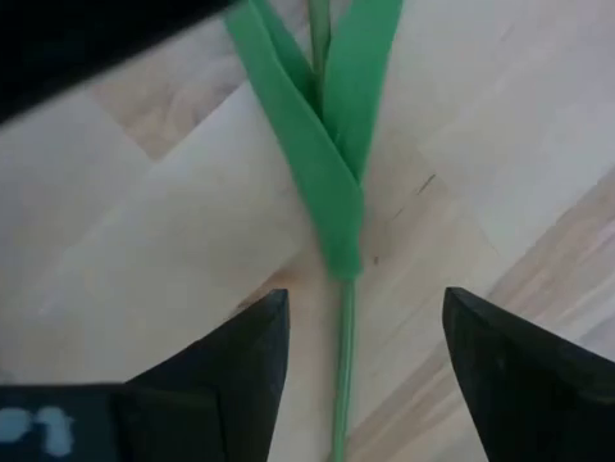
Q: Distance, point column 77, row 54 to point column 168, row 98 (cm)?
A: Best guess: 2.3 cm.
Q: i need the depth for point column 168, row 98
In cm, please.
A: Depth: 11.1 cm.
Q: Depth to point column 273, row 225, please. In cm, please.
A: Approximately 12.1 cm.
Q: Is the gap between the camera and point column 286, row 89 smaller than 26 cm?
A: yep
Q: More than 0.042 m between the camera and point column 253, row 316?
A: yep
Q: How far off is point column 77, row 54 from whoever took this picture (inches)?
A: Roughly 4.2 in.
